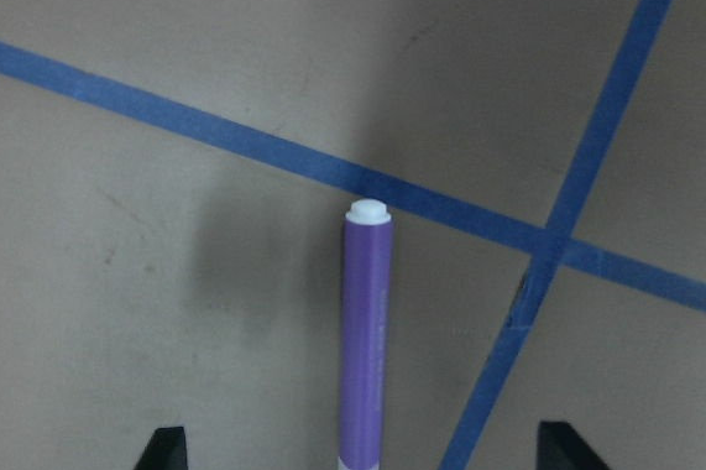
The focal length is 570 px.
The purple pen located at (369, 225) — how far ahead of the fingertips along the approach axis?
1.7 inches.
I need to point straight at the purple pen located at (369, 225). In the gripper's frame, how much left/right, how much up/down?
Right by 0.2 inches; up by 2.2 inches.
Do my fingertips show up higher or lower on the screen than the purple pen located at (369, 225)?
Lower.
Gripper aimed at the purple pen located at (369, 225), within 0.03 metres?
No.
